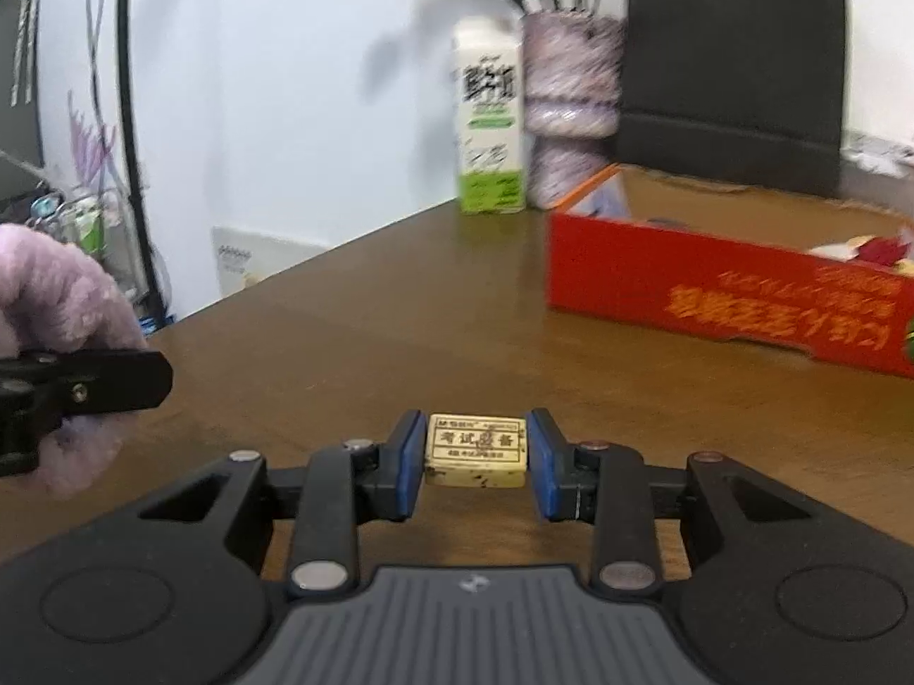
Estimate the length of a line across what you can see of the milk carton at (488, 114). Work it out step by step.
Actual size ≈ 7.5 cm
Opposite edges: (456, 115), (522, 113)
Size in the image = √((522 − 456)² + (115 − 113)²) = 66 px
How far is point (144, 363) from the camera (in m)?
0.13
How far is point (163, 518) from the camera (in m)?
0.07
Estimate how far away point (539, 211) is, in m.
0.62
